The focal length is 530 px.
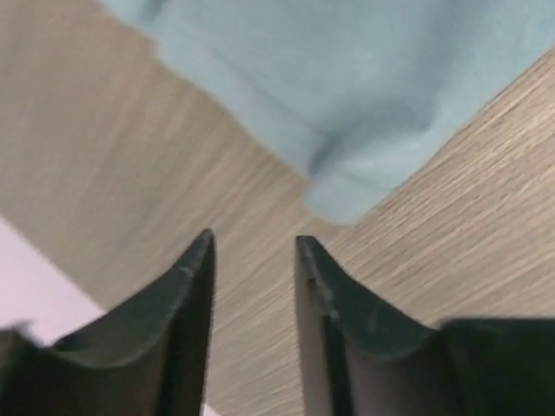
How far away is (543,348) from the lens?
34 millimetres

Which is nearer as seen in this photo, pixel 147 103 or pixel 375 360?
pixel 375 360

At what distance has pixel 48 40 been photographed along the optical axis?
10.72 inches

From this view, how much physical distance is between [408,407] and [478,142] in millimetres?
172

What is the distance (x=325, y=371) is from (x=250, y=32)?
167 mm

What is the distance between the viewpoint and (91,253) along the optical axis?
0.367 meters

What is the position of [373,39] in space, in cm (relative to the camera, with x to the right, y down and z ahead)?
(3.7, -6.4, 19.7)

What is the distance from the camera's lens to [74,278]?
0.397 metres

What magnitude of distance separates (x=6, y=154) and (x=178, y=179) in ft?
0.472

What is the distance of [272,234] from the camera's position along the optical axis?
27.9 centimetres

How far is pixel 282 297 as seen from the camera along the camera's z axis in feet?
0.992

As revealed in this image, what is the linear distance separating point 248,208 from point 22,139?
0.164m

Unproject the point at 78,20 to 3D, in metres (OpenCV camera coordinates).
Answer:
(-0.100, -0.094, 0.256)

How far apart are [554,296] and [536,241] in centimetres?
2.9

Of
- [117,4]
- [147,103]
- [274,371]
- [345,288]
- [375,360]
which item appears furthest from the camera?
[274,371]

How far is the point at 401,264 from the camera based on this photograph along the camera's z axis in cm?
25.1

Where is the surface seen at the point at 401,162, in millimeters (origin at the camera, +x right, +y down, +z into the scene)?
(49, -18, 208)

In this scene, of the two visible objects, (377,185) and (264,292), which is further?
(264,292)

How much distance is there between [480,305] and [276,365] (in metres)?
0.147

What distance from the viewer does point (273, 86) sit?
0.735 ft

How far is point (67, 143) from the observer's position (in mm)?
313

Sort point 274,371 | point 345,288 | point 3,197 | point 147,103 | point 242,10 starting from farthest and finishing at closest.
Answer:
1. point 3,197
2. point 274,371
3. point 147,103
4. point 242,10
5. point 345,288

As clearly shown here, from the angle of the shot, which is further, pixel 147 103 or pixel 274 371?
pixel 274 371
